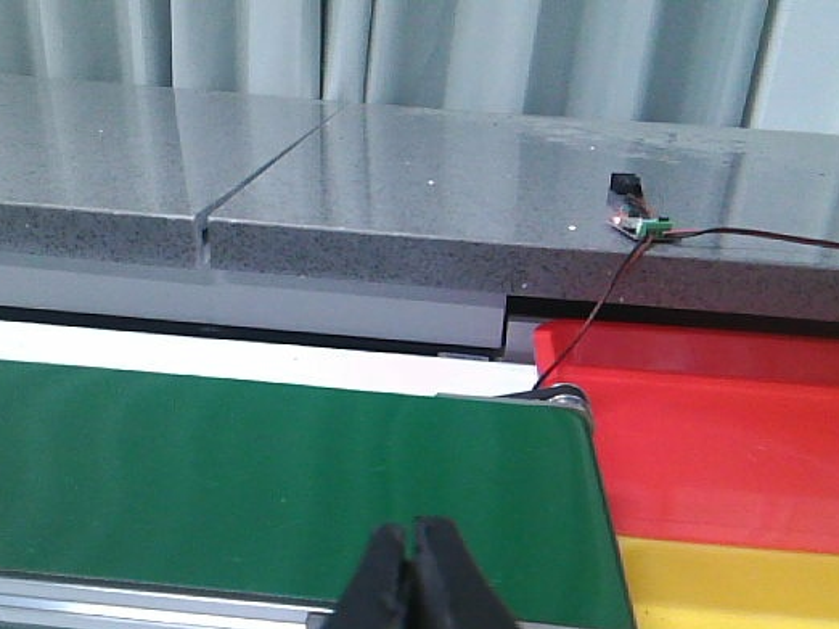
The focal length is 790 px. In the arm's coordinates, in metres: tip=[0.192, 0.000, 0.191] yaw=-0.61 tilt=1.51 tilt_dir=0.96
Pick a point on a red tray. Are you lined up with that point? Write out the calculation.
Red tray: at (765, 459)
Going straight down, the gripper lands: below the picture
Offset right in the picture ≈ 0.221 m
Offset up in the picture ≈ 0.335 m
Picture right, in the arm's axes = (cos(yaw), sin(yaw)) = (cos(-0.61), sin(-0.61)) = (0.820, -0.573)
Picture up, in the arm's axes = (-sin(yaw), cos(yaw)) = (0.573, 0.820)
Move = offset right × picture right + offset up × picture up = 0.221 × (0.820, -0.573) + 0.335 × (0.573, 0.820) = (0.373, 0.148) m
Goal = tip + move = (0.192, 0.000) + (0.373, 0.148) = (0.565, 0.148) m
Length of the move = √(0.373² + 0.148²) = 0.401 m
Lined up (within 0.02 m)? 0.401 ≥ 0.02, so no
